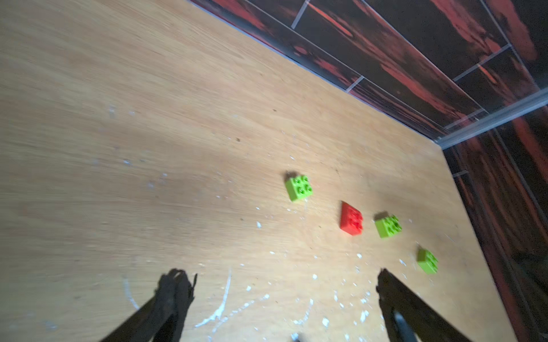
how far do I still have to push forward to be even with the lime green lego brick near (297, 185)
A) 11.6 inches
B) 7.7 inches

B

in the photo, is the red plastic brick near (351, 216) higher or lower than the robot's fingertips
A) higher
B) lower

A

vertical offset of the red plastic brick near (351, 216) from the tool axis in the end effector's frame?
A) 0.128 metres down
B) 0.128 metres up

A

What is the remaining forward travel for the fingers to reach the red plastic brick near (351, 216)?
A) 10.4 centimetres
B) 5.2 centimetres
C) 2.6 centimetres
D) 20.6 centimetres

D

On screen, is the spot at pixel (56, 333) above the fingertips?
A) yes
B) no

B

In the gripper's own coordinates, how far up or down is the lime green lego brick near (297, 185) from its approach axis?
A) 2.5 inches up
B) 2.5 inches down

B

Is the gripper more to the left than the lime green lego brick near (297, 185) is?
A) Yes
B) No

A

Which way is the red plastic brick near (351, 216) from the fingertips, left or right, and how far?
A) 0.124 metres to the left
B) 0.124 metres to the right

B

